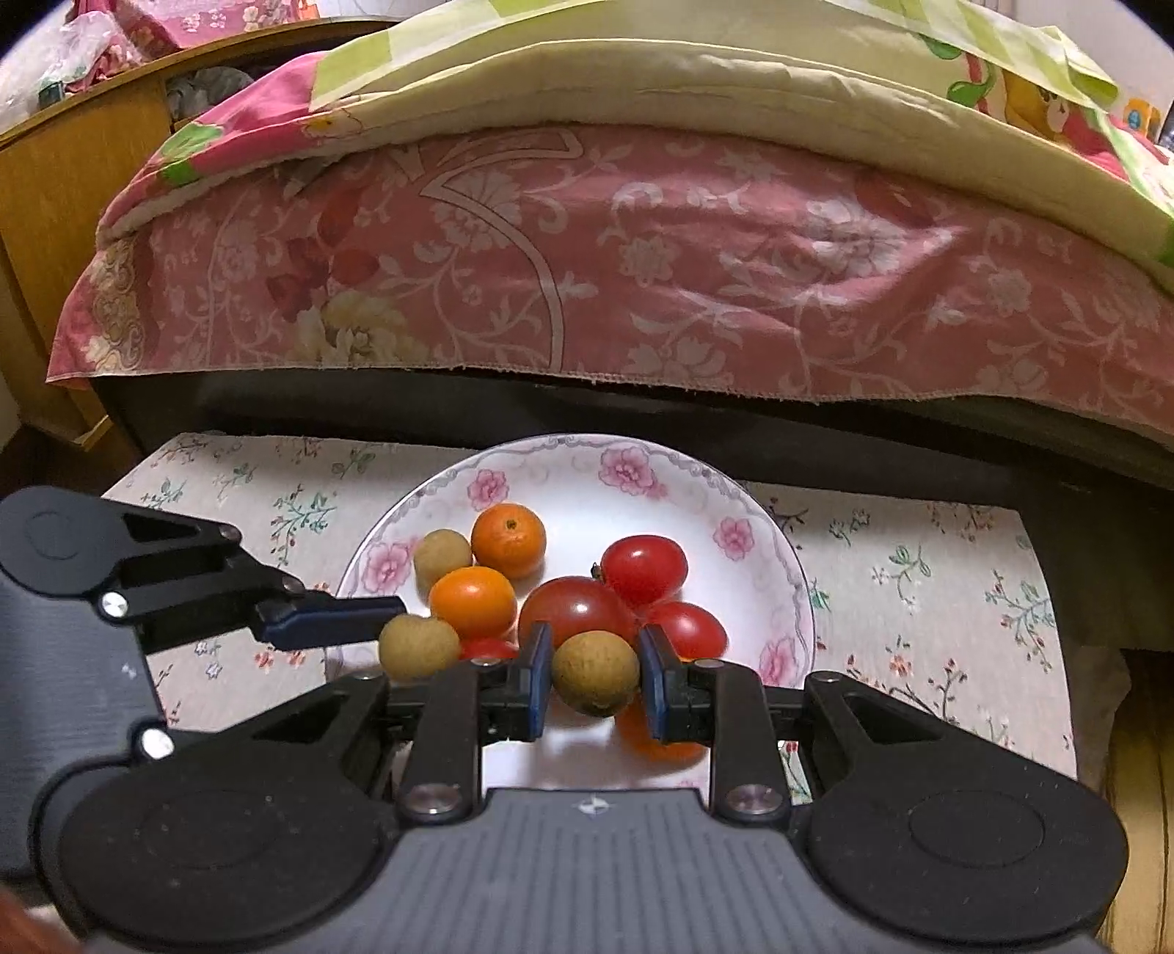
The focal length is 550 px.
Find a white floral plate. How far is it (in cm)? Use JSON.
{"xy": [596, 488], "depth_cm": 24.1}
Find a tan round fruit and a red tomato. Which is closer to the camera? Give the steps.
Tan round fruit: at (596, 667), depth: about 12.6 cm
Red tomato: at (646, 568), depth: about 18.9 cm
Depths: 12.6 < 18.9
Closer to the camera: tan round fruit
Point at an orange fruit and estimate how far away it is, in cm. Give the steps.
Position in the image: (507, 538)
Endpoints: (476, 522), (544, 555)
Apparent size = sqrt((544 - 476)^2 + (555 - 522)^2) = 76 px
True size: about 3.0 cm
Distance = focal length * true size / apparent size = 550 * 3.0 / 76 = 21.7 cm
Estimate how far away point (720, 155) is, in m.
0.18
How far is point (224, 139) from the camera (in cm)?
19.2
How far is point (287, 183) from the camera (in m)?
0.21
